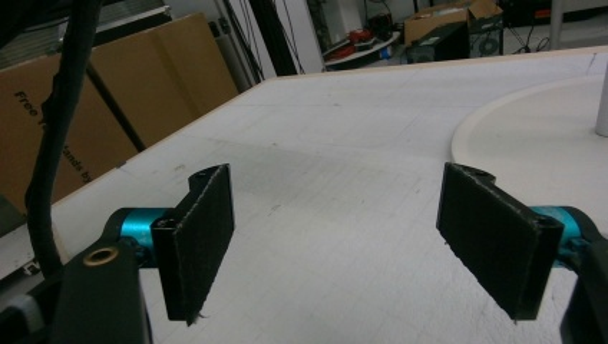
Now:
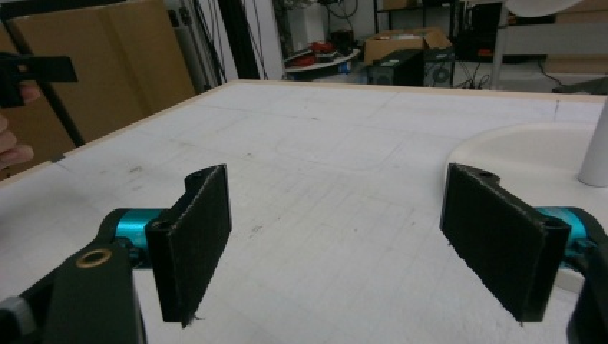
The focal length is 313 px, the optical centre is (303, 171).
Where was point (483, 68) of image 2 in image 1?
[541, 31]
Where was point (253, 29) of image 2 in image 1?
[286, 28]
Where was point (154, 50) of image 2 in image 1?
[199, 62]
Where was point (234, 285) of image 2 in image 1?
[253, 255]
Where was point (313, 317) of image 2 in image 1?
[317, 277]
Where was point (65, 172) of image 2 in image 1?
[126, 175]
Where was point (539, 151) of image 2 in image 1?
[557, 108]
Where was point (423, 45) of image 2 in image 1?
[468, 16]
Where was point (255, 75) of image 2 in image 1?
[293, 72]
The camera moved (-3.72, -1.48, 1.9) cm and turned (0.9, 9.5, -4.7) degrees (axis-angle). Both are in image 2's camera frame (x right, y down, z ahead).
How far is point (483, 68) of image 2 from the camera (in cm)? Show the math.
Match in image 1: (541, 31)
Lens distortion: small
With the camera's turn undone = (541, 31) rotated by (-0.9, -9.5, 4.7) degrees = (475, 67)
Parallax in x = 475 - 483 = -8 px, too small to triangulate
Depth by eye: about 217.4 cm
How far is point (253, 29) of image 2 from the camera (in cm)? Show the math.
Match in image 1: (286, 28)
Lens distortion: small
With the camera's turn undone = (286, 28) rotated by (-0.9, -9.5, 4.7) degrees = (245, 28)
Parallax in x = 245 - 253 = -8 px, too small to triangulate
Depth by eye: about 154.0 cm
